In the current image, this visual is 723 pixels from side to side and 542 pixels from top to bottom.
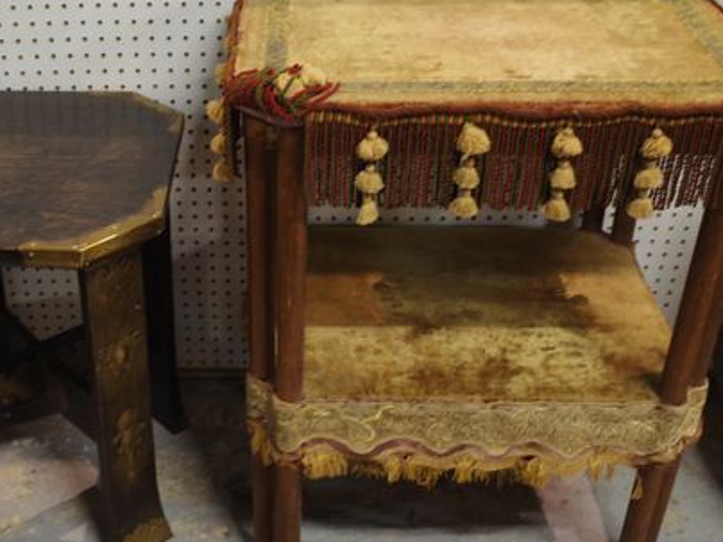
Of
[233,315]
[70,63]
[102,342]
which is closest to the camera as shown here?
[102,342]

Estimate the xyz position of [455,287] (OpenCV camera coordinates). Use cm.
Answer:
(19, 3, 205)

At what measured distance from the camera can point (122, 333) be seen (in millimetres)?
1824

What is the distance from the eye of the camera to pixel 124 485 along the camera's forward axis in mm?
2001

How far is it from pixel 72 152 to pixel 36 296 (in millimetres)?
717

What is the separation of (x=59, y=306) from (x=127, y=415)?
68 cm

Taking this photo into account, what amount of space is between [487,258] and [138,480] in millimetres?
852

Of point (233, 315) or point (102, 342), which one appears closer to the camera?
point (102, 342)

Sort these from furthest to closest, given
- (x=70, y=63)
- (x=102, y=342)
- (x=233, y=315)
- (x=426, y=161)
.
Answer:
(x=233, y=315) > (x=70, y=63) > (x=102, y=342) > (x=426, y=161)

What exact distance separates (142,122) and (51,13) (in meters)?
0.33

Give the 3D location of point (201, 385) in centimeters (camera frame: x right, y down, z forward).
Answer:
(-41, 30, 261)

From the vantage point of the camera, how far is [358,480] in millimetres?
2295

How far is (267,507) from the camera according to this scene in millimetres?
2006

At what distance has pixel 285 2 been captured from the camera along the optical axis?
184 cm

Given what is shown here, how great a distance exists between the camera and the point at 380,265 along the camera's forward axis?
2086 mm

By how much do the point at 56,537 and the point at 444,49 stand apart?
129cm

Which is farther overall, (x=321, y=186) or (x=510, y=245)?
(x=510, y=245)

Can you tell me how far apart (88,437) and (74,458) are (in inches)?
3.5

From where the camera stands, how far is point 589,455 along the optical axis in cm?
184

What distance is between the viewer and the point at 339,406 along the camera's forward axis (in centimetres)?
176

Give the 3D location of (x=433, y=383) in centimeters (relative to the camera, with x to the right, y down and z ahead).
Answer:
(13, 20, 181)

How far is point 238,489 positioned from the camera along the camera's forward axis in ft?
7.45
